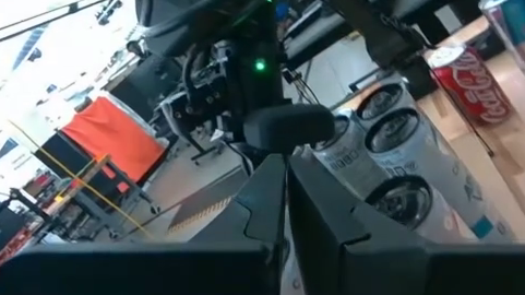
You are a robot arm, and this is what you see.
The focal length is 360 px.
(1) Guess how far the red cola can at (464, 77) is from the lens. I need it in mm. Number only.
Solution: 474
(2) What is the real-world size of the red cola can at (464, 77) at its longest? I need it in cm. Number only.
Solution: 12.7
